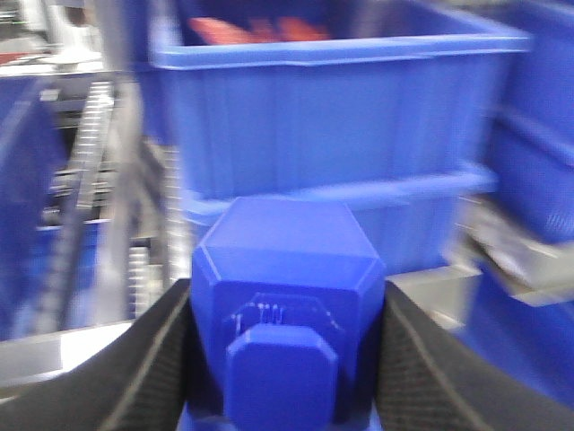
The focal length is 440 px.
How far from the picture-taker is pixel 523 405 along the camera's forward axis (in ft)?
0.210

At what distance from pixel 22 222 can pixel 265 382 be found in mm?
632

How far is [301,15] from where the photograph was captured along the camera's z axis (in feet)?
2.779

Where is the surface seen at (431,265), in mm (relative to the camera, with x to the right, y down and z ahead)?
(191, 85, 587)

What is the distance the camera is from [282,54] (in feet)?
1.282

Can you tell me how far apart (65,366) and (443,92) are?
492 millimetres

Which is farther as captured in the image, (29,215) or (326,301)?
(29,215)

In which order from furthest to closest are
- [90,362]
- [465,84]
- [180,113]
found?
1. [465,84]
2. [180,113]
3. [90,362]

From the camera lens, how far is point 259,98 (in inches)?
16.38

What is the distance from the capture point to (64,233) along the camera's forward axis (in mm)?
690

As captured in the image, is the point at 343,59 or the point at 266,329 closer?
the point at 266,329

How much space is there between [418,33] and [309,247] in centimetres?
57.7

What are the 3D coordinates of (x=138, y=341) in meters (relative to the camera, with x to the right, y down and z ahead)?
(-0.028, 0.027, 0.085)

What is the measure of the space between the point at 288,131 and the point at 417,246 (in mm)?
232

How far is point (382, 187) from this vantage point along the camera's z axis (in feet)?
1.633

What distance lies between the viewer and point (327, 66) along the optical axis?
41.2 cm

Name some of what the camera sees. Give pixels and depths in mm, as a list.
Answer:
- stacked bins (341,117): 447 mm
- blue block (285,257): 101 mm

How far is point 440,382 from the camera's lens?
0.071 m
